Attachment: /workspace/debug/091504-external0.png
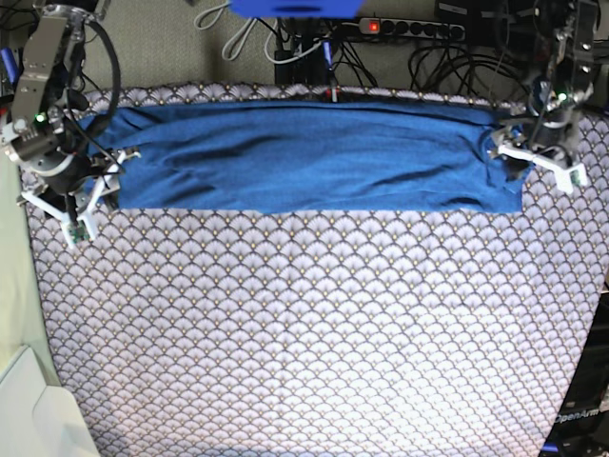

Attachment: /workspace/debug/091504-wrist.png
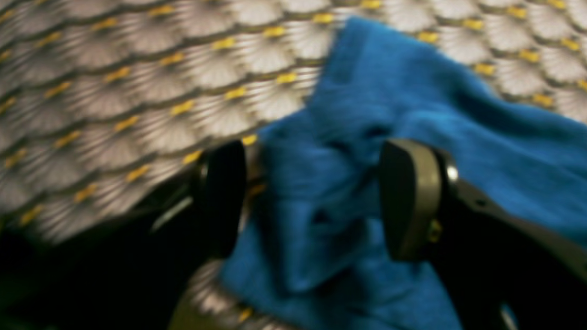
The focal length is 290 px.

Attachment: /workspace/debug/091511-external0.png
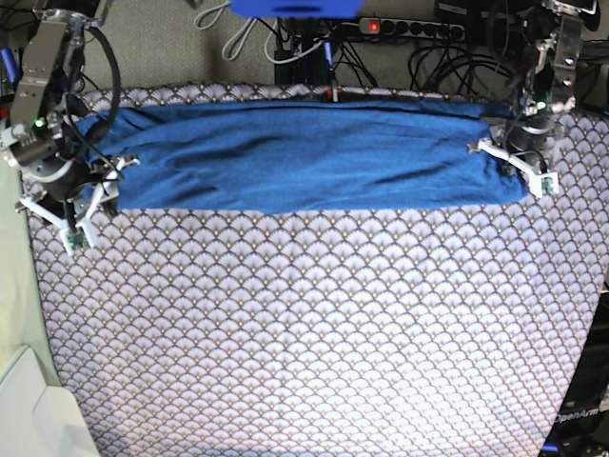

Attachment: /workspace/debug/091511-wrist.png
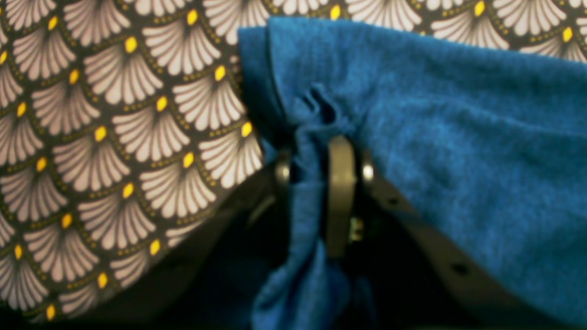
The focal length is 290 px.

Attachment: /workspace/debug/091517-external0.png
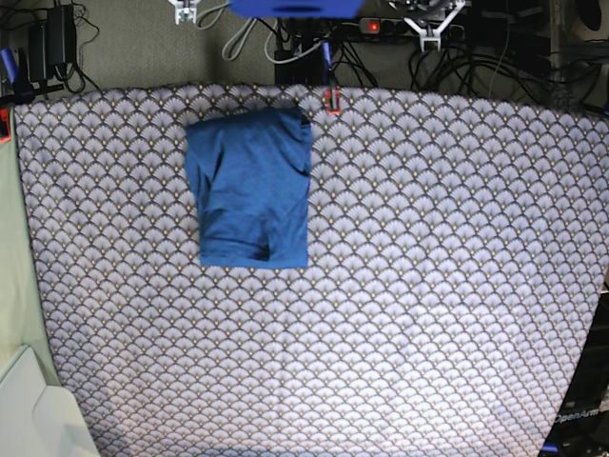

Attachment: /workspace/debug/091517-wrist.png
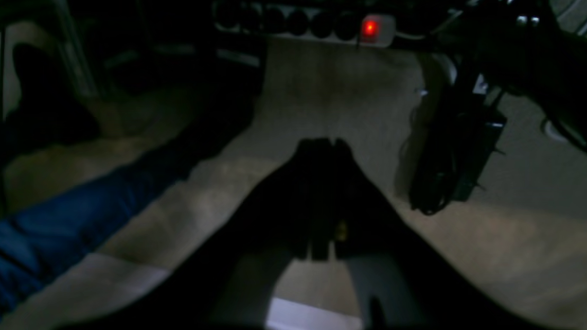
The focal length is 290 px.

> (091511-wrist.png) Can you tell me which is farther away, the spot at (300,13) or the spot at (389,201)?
spot at (300,13)
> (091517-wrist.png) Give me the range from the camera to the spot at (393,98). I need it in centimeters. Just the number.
60.4
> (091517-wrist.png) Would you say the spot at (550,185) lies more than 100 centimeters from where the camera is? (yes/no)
no
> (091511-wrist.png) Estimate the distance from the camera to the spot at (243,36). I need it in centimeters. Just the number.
11.3
